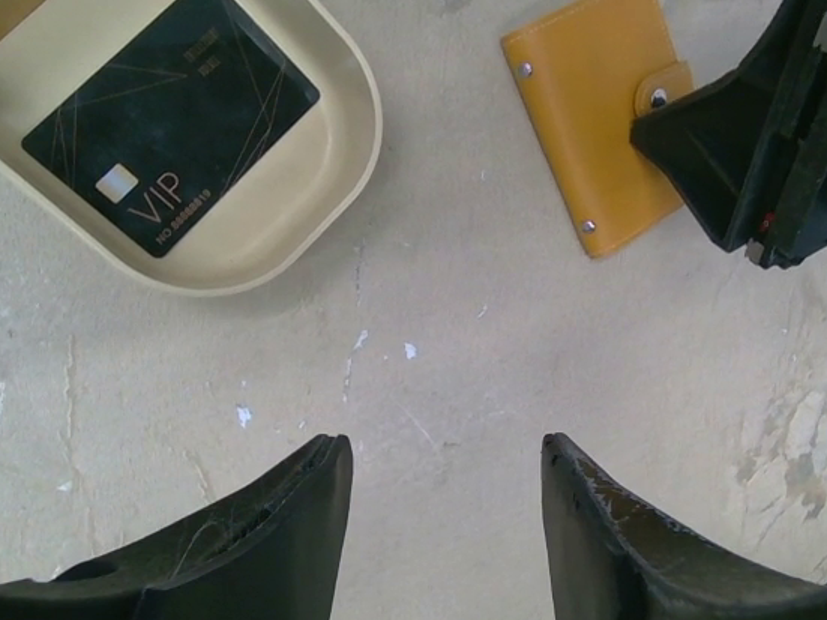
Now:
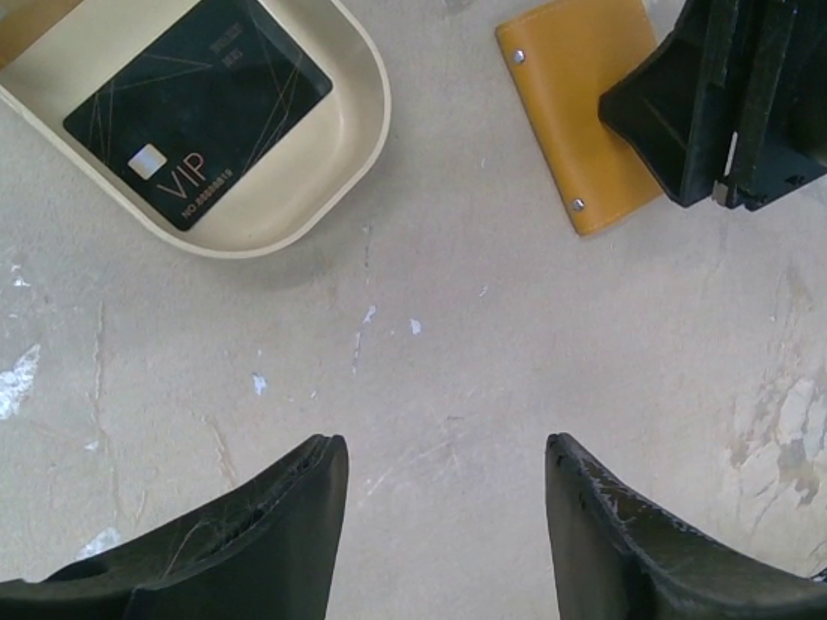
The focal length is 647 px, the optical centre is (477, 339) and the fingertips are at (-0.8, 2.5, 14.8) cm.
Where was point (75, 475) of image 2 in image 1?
[48, 517]
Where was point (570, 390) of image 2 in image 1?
[572, 412]
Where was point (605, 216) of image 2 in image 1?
[617, 239]
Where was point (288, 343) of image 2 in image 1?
[275, 372]
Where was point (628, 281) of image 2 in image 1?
[635, 296]
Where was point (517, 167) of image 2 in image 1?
[519, 178]
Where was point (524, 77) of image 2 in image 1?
[534, 92]
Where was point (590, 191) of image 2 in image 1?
[602, 212]
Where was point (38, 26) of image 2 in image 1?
out of view
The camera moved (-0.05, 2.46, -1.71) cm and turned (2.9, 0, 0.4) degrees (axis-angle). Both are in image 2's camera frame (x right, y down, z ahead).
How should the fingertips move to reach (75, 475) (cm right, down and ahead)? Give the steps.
In image 1: (48, 517)
Lens distortion: small
Without the rotation = (48, 517) rotated by (-2.9, 0, -0.4) degrees = (43, 556)
Parallax in y = 556 - 475 = 81 px
Pixels from centre = 556 - 339 = 217 px
Depth = (focal length * move down - pixels from centre * move ahead) / parallax = (647 * 2.46 - 217 * (-1.71)) / 81 = (1591.62 - (-371.07)) / 81 = 1962.69 / 81 = 24.2 cm
Right of the camera: about -15.2 cm
Down from the camera: about 5.1 cm
Offset = (right, down, depth) - fingertips = (-15.2, 5.1, 24.2) - (-0.8, 2.5, 14.8) = (-14.4, 2.6, 9.4) cm
Between the fingers? no
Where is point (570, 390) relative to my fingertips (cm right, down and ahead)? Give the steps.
In image 1: (572, 412)
Lens distortion: small
Without the rotation = (572, 412) rotated by (-2.9, 0, -0.4) degrees = (573, 445)
Parallax in y = 445 - 390 = 55 px
Pixels from centre = 445 - 339 = 106 px
Depth = (focal length * move down - pixels from centre * move ahead) / parallax = (647 * 2.46 - 106 * (-1.71)) / 55 = (1591.62 - (-181.26)) / 55 = 1772.88 / 55 = 32.2 cm
Right of the camera = (x - centre x) * depth / focal length = (570 - 477) * 32.2 / 647 = 4.6 cm
Down from the camera = (y - centre y) * depth / focal length = (390 - 339) * 32.2 / 647 = 2.5 cm
Offset = (right, down, depth) - fingertips = (4.6, 2.5, 32.2) - (-0.8, 2.5, 14.8) = (5.4, 0.0, 17.4) cm
Between the fingers? no
